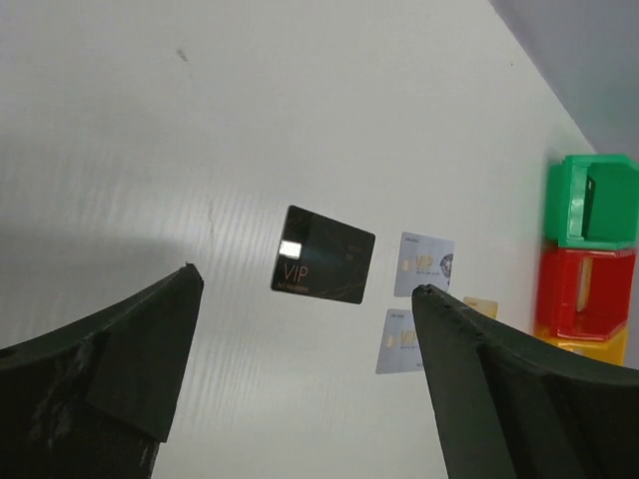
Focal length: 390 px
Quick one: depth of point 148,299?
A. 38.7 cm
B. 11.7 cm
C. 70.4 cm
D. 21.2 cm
B
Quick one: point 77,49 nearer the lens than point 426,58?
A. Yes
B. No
A
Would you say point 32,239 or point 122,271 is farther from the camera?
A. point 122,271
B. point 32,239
A
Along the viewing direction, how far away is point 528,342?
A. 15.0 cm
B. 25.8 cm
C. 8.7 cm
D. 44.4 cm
C
